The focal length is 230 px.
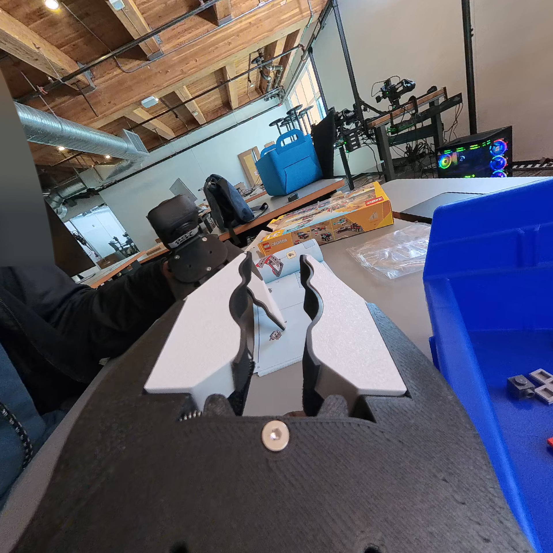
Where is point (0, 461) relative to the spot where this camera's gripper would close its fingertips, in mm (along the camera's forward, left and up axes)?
(81, 277, -201)

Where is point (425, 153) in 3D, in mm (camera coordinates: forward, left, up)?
(2536, -1632, 1349)

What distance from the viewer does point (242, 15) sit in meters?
3.56

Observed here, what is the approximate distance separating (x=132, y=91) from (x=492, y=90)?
487.8 cm

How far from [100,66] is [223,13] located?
6.835 ft

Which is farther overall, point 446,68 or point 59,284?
point 446,68

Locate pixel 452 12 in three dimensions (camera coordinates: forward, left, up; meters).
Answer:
(2.204, -1.668, 2.510)

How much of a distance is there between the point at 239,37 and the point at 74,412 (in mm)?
5355

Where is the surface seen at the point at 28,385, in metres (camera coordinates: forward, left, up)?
(0.333, 0.356, -0.157)

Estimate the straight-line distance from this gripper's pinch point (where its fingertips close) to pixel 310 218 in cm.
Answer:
36.6

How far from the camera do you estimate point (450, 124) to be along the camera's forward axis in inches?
97.38

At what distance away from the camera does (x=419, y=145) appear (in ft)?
8.36

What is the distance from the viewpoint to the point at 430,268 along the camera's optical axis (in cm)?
17.4

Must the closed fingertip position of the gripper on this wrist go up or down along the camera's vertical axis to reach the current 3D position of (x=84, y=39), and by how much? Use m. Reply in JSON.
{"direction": "up", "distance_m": 3.245}

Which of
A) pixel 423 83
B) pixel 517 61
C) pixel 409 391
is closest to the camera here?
pixel 409 391

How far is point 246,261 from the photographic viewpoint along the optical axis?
0.405 feet

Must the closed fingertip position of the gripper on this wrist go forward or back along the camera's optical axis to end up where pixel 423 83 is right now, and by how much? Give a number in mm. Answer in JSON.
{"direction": "forward", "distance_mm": 2609}

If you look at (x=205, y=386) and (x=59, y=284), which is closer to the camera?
(x=205, y=386)

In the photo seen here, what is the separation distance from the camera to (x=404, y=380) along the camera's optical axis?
0.07m

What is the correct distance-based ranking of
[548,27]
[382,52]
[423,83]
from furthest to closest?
[382,52]
[423,83]
[548,27]

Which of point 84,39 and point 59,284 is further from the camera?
point 84,39

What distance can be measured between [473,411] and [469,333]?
10.7 centimetres

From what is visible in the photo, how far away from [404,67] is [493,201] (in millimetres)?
4045

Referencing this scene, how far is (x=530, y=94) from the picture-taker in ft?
6.35

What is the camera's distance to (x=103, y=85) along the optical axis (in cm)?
375.3

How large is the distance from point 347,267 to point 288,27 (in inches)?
211.11

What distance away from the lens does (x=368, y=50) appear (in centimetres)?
330.1
